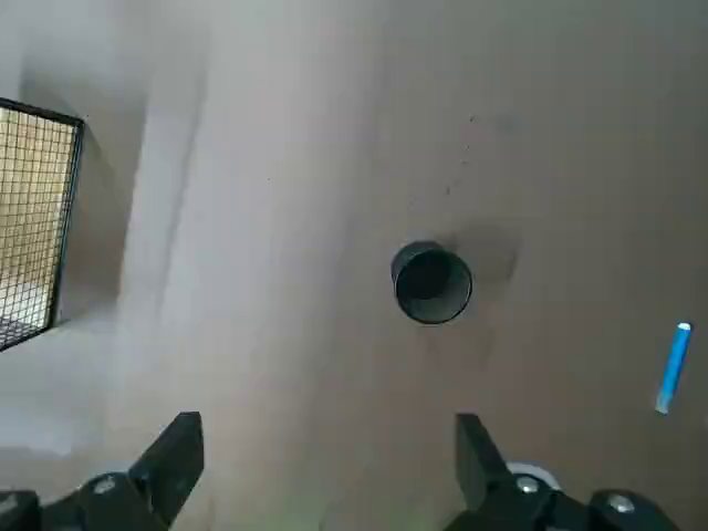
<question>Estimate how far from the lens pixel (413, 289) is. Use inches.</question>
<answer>Around 21.9in.</answer>
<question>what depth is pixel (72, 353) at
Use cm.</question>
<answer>Its depth is about 61.9cm.</answer>
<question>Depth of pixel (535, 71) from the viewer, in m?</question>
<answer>Somewhere near 0.541m.</answer>
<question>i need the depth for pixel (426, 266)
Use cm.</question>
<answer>Depth: 55.0cm.</answer>
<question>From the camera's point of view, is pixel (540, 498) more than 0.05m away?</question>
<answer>Yes.</answer>
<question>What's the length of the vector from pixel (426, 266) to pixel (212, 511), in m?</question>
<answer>Approximately 0.508m.</answer>
